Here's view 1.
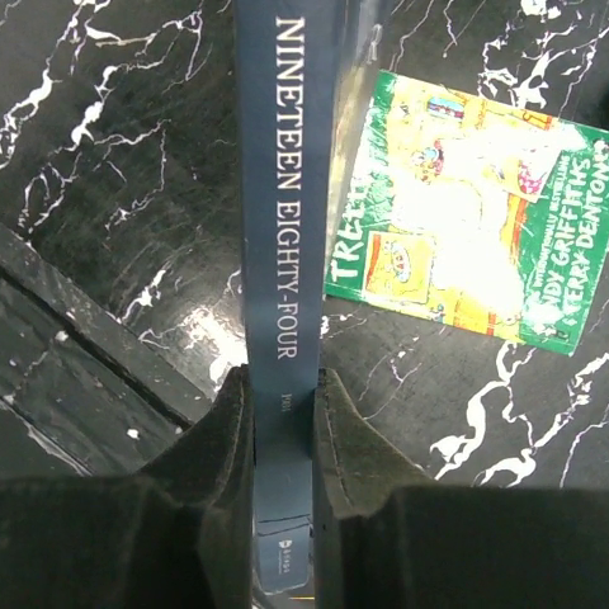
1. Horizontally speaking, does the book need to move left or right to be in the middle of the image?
left
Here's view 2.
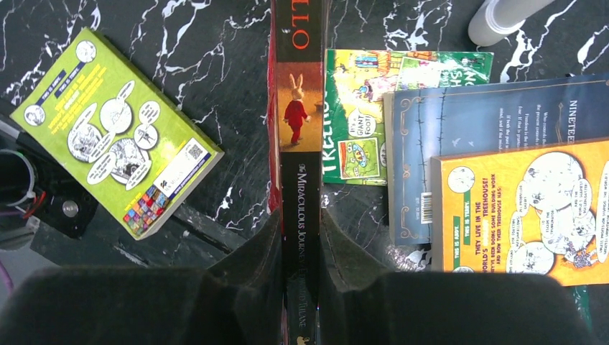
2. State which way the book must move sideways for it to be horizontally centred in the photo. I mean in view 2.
right
